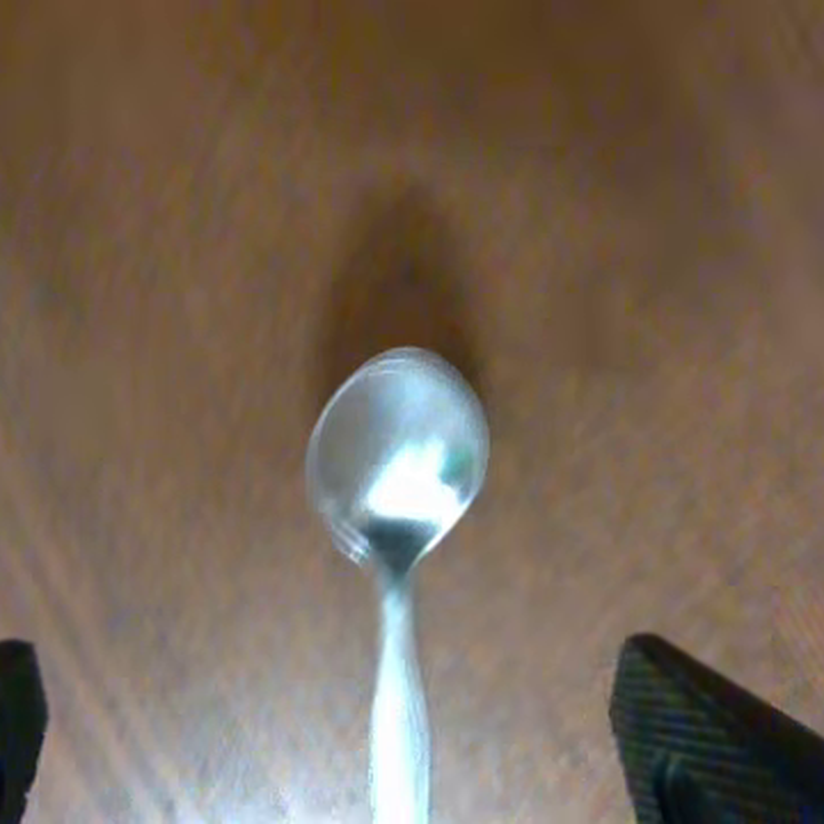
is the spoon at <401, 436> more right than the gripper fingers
Yep.
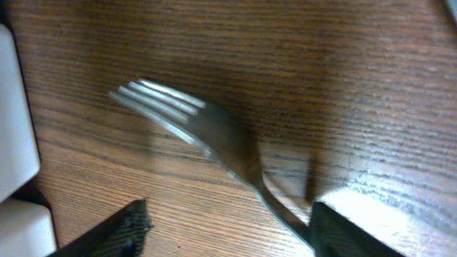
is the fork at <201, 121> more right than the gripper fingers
Nope.
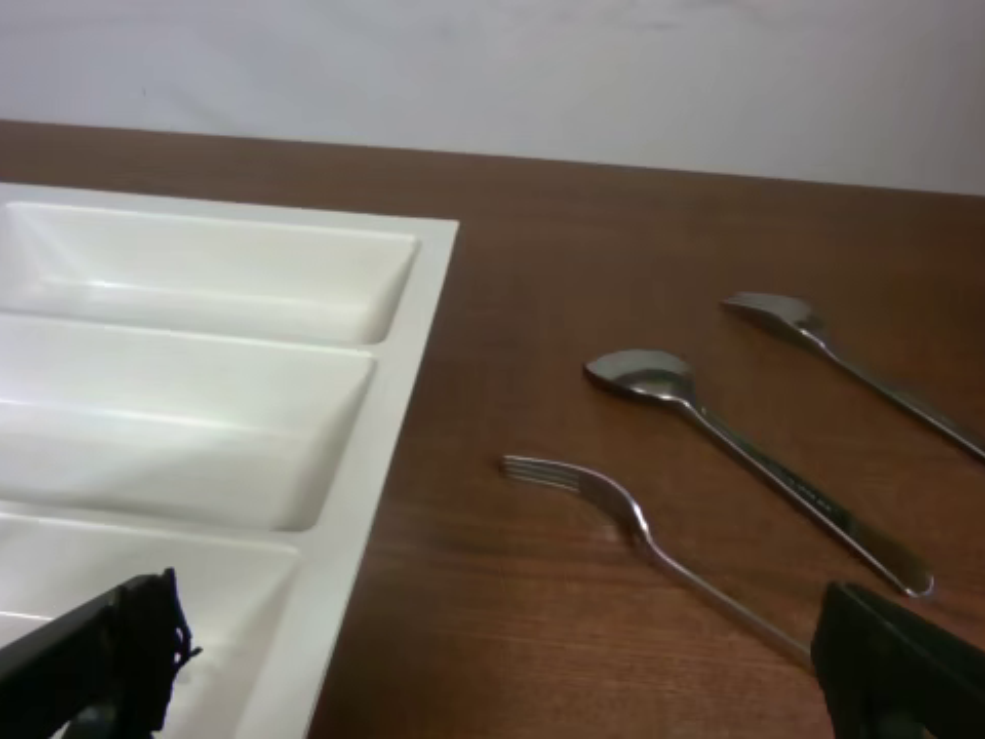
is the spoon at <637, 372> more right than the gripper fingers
Yep.
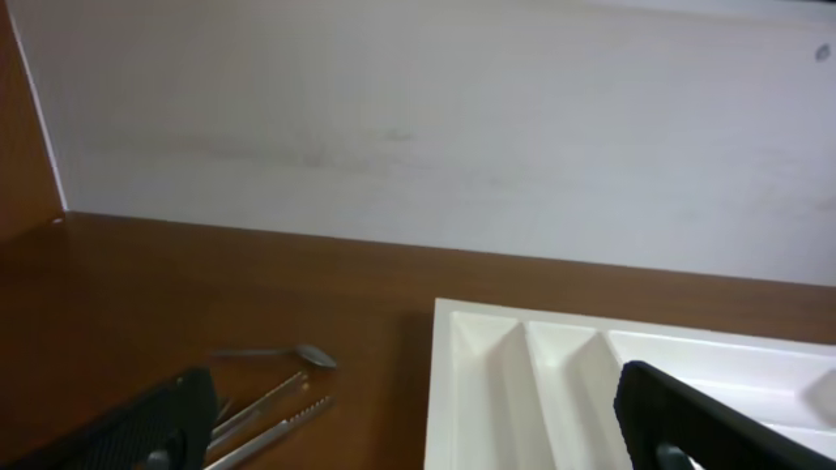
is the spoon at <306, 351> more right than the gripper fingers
Nope.
